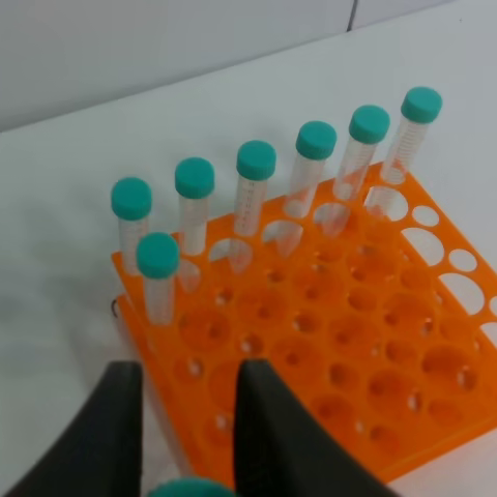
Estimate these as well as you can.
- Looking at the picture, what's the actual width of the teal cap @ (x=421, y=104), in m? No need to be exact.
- 0.02 m
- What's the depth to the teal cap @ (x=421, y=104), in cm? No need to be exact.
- 36 cm
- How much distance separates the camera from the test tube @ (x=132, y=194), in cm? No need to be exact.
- 32 cm
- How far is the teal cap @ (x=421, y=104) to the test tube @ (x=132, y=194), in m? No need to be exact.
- 0.18 m
